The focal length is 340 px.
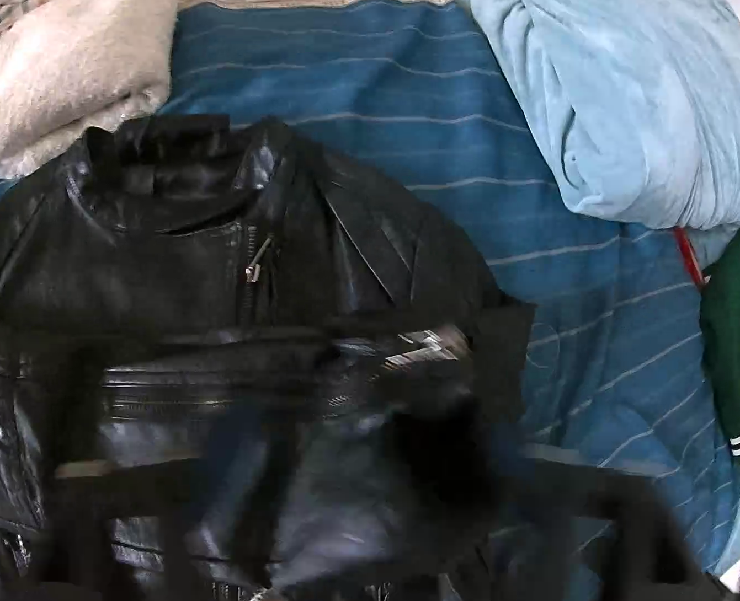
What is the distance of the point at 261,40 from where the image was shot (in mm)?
241

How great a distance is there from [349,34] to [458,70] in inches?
4.74

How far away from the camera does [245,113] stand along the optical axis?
21.5 cm

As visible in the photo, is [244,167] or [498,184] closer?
[244,167]

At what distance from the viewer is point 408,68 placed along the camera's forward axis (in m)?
0.271

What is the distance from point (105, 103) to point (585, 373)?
43.8 cm

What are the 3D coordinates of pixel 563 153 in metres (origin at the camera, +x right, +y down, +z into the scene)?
(0.191, -0.143, 0.271)

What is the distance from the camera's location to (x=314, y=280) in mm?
197

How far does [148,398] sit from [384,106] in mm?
270

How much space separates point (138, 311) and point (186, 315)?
0.099ft

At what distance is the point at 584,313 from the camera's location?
25.1 centimetres

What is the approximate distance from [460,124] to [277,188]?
0.182 m

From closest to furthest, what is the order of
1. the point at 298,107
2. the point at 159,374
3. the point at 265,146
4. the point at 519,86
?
1. the point at 159,374
2. the point at 265,146
3. the point at 298,107
4. the point at 519,86

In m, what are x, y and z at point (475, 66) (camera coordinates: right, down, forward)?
(0.118, -0.253, 0.291)

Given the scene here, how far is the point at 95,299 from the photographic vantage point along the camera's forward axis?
0.146 meters

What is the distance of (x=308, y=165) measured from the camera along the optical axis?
0.188m

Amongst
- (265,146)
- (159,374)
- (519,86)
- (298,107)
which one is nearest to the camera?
(159,374)

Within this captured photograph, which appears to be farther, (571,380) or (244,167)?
(571,380)

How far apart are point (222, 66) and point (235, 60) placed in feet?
0.047

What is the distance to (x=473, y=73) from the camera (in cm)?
28.8

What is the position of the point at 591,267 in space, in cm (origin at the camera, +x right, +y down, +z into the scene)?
(20.7, -3.0, 26.6)

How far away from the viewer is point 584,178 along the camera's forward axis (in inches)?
10.61

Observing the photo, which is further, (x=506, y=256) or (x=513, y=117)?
(x=513, y=117)
